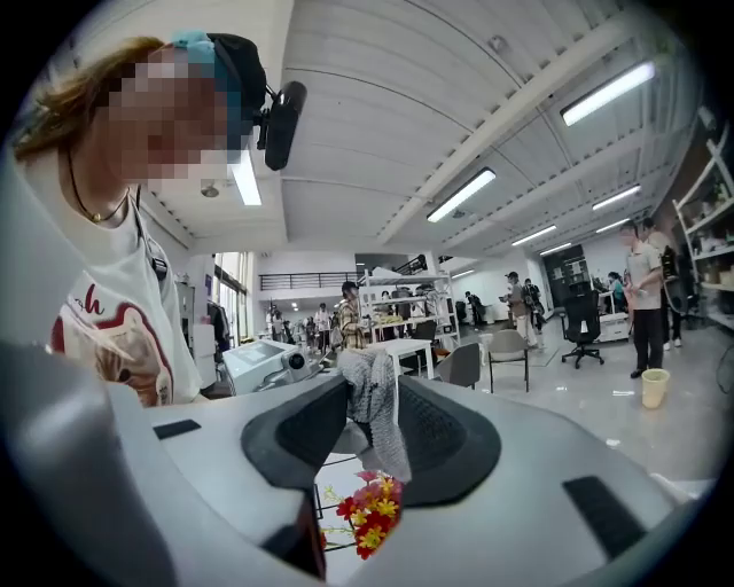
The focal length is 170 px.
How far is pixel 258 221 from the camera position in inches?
102.24

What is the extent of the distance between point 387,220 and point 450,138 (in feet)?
6.215

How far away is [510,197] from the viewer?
8.303 feet

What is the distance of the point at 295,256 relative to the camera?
5.012 m

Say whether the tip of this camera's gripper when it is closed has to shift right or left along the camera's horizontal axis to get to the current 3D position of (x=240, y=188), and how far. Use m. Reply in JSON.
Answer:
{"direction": "left", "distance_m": 1.333}

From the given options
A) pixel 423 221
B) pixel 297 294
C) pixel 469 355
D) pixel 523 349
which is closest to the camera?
pixel 469 355

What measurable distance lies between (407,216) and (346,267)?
280.9 centimetres

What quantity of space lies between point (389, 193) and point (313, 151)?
4.197 ft

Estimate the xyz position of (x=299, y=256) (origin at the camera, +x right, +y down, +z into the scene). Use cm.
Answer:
(-213.2, -106.7, 501.2)

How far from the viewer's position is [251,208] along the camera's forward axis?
2.212 metres

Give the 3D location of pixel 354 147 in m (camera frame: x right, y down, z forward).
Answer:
(-0.163, -1.588, 1.581)

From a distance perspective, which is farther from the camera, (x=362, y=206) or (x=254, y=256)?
(x=254, y=256)

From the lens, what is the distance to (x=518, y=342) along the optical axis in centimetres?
159.4

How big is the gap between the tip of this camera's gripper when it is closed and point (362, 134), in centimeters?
214.2

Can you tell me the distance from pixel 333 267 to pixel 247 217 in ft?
9.592

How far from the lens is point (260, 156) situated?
4.658 feet

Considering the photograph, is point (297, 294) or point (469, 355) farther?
point (297, 294)

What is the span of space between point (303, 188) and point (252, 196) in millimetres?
756

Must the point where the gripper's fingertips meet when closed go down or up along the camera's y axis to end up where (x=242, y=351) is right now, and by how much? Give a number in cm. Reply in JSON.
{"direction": "down", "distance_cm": 2.4}

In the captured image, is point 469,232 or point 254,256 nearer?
point 469,232

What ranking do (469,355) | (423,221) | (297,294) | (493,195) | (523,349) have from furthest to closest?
(297,294), (423,221), (493,195), (523,349), (469,355)

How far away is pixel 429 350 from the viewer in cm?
217.1

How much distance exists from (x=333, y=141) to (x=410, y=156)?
92.7cm

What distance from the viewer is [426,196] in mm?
2281

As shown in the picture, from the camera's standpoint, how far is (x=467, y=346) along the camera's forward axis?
4.309ft

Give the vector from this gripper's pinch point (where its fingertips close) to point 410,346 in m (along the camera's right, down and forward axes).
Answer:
(0.529, 0.670, 2.046)

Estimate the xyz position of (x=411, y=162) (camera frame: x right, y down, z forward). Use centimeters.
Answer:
(52.2, -163.0, 185.7)
